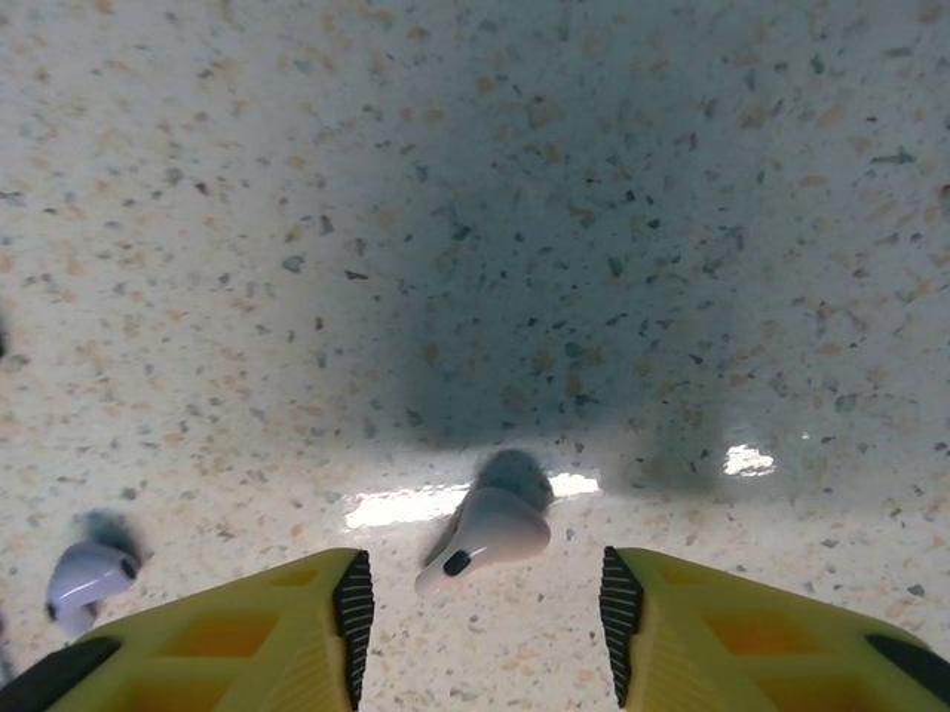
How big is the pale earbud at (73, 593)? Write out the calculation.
Actual size ≈ 2.0 cm
Endpoints: (50, 618), (117, 549)
Size in pixels = √((117 - 50)² + (618 - 549)²) = 96 px
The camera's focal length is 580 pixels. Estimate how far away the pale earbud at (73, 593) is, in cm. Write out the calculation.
Depth = focal length × actual size / size in pixels = 580 × 2.0 / 96 = 12.1 cm
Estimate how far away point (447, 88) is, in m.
0.091
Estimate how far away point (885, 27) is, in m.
0.078
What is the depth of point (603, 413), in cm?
10.4
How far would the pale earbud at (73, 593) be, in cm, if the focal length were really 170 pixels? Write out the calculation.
Depth = focal length × actual size / size in pixels = 170 × 2.0 / 96 = 3.5 cm
